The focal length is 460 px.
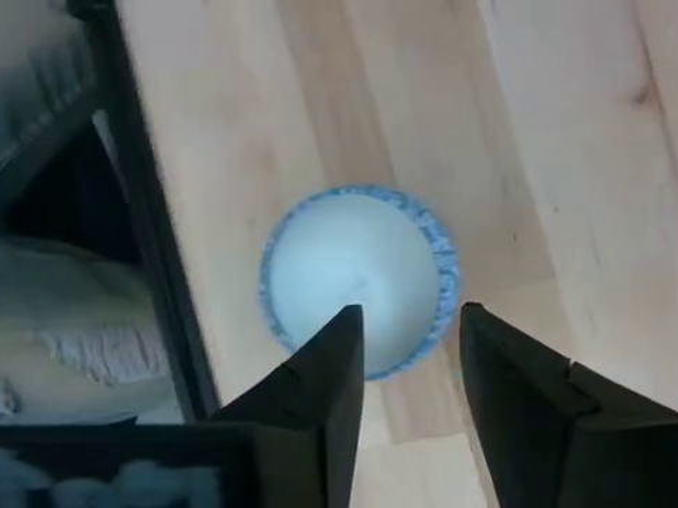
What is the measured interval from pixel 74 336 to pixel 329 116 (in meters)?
0.428

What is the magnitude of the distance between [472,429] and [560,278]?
0.062 metres

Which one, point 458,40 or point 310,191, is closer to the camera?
point 458,40

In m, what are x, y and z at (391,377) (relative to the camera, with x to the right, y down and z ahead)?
(0.020, 0.046, 0.171)

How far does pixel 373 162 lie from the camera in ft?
0.554

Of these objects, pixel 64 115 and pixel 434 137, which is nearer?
pixel 434 137

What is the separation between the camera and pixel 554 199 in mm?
149

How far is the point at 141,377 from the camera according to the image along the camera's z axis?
488 millimetres

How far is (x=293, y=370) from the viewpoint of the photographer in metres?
0.074

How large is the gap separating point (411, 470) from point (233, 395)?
0.077m

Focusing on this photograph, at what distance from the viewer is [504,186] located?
0.154 meters

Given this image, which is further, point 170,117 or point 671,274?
point 170,117

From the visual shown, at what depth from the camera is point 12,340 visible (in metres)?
0.485

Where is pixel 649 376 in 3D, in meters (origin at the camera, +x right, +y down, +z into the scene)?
(0.101, 0.040, 0.142)

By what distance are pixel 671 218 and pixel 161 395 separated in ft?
1.640

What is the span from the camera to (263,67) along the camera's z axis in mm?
182

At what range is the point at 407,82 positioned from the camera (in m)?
0.163
